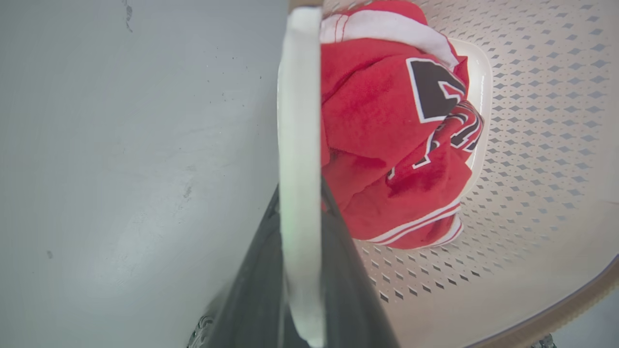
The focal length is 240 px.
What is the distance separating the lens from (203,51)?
1.238 ft

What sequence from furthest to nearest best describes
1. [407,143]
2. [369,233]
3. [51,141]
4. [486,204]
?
1. [51,141]
2. [486,204]
3. [369,233]
4. [407,143]

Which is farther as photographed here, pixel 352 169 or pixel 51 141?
pixel 51 141

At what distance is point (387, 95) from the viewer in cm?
16.8

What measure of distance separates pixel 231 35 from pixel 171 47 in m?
0.095

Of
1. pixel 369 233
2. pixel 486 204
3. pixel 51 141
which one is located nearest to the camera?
pixel 369 233

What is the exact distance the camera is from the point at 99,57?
34.9cm

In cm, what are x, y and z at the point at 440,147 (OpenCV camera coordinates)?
(10.1, -1.5, 17.8)

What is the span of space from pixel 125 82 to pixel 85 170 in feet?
0.491

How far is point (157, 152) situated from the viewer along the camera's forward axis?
1.207ft

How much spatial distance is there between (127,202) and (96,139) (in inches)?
4.26

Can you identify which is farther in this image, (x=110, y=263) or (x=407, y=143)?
(x=110, y=263)

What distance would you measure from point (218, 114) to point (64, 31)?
0.861 ft

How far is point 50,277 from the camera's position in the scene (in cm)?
36.5

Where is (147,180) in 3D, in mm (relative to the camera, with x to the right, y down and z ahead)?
(-254, 22, 369)

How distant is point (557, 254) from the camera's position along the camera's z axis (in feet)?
0.704

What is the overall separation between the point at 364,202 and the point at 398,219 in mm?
33

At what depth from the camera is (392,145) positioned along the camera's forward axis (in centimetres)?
16.8

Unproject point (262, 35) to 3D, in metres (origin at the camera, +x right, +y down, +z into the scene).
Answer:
(-0.075, -0.217, 0.386)

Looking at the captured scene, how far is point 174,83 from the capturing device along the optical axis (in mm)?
372

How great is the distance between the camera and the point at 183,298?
1.336ft

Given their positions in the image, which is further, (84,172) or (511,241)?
(84,172)

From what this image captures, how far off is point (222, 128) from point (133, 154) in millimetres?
143
